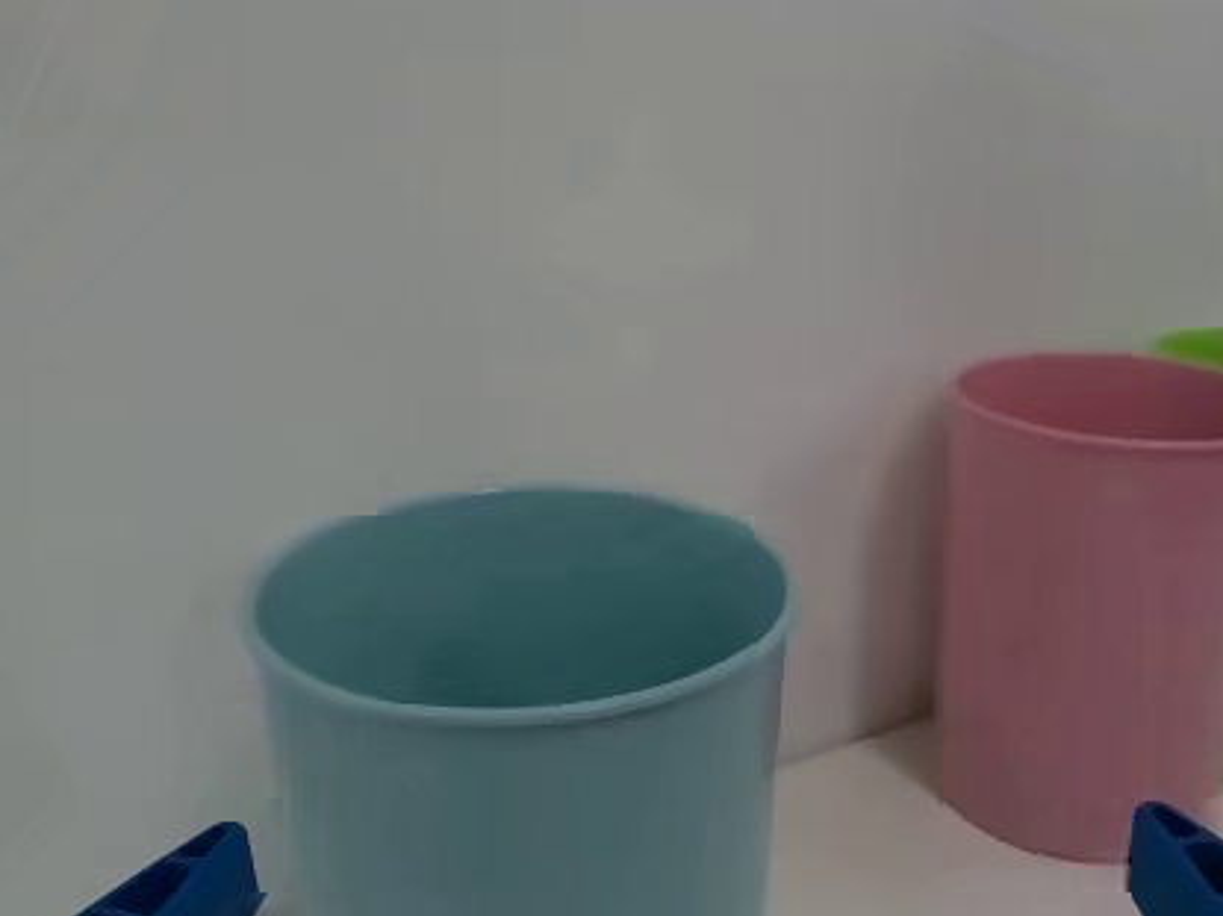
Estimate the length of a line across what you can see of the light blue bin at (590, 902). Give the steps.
True span ≈ 14.1 cm
Edges: (299, 902), (764, 902)
Apparent span = 764 − 299 = 465 px
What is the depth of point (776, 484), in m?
0.593
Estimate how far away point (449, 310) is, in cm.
48.0
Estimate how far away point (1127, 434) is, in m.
0.638
